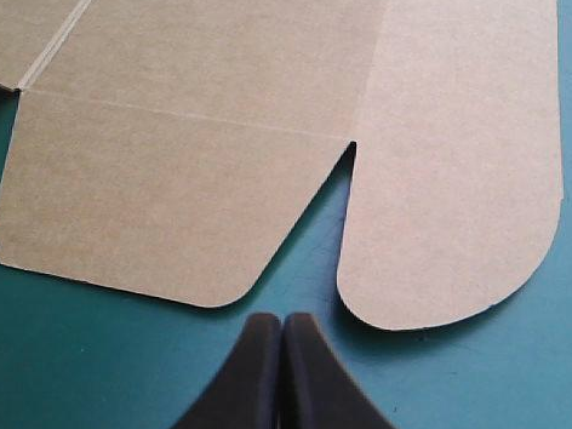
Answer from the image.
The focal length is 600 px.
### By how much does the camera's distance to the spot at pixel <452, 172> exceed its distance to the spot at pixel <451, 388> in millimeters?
58mm

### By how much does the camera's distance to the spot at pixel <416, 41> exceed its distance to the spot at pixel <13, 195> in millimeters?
67mm

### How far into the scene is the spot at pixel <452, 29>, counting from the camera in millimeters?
356mm

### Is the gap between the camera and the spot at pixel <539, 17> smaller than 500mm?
yes

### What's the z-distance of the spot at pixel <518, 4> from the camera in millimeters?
371mm

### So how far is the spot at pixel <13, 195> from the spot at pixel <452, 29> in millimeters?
259mm

